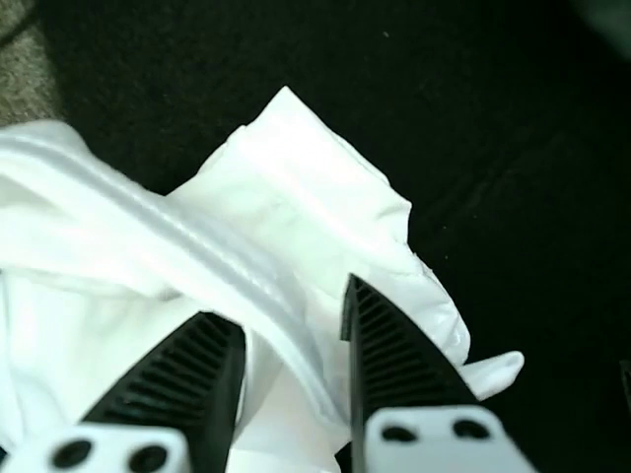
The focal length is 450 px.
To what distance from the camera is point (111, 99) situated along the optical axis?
0.153 m

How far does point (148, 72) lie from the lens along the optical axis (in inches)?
5.95

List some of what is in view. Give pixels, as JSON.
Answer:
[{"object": "white shirt", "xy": [315, 207]}]

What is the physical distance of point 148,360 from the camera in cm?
9.5

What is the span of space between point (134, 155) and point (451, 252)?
11.5 centimetres

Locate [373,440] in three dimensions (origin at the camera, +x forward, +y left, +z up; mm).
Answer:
(74, -11, -35)

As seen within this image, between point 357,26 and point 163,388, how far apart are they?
0.398 feet

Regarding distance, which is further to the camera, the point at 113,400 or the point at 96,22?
the point at 96,22

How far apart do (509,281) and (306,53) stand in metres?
0.105

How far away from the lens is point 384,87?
0.488 feet

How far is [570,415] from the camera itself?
0.165 m

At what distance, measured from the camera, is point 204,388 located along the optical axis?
9.0 centimetres

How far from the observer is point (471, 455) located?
0.072m

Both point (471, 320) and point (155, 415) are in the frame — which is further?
point (471, 320)

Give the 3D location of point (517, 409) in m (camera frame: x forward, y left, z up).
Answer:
(0.166, -0.078, -0.066)

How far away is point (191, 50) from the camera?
0.149 m

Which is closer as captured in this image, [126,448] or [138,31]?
[126,448]

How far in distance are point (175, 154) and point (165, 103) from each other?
0.017m
